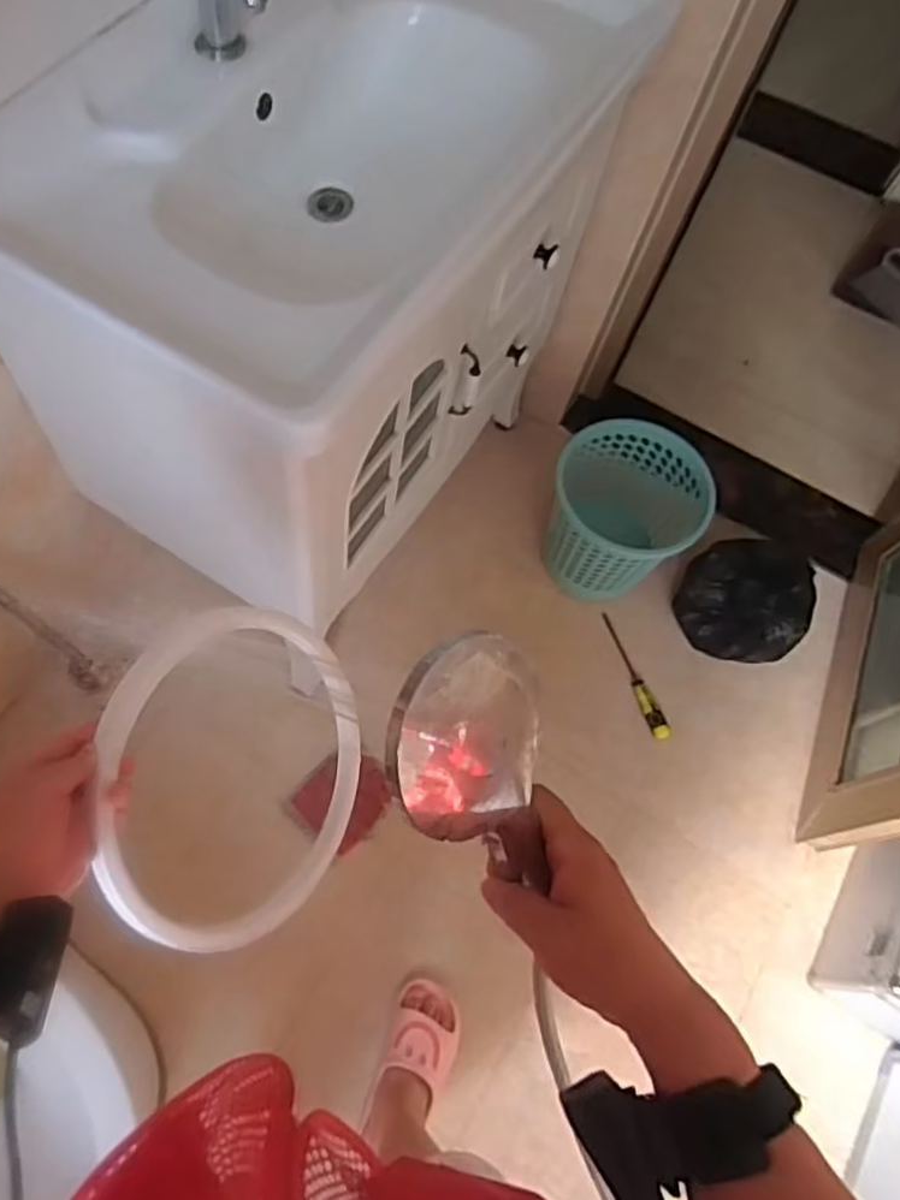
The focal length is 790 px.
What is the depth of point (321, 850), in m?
0.633
